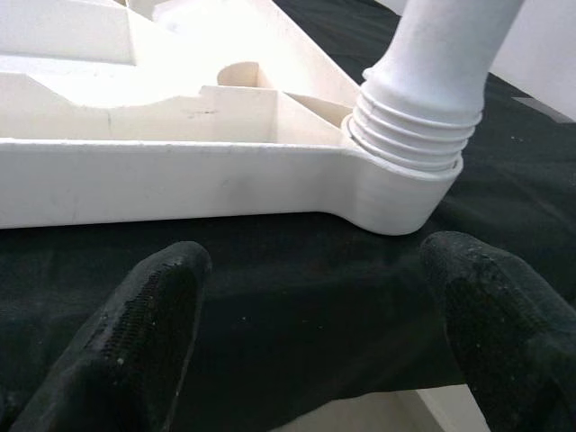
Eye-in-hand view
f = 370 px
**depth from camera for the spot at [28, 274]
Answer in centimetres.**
It's 14.3 cm away.

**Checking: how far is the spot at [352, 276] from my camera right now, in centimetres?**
Roughly 18.2 cm from the viewpoint.

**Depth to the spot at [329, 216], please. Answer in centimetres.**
Roughly 20.9 cm from the viewpoint.

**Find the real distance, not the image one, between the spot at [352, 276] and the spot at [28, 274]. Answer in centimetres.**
About 13.8 cm apart.

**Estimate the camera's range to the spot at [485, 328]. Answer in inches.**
2.7 in or so.

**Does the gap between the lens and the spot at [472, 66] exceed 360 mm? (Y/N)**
N

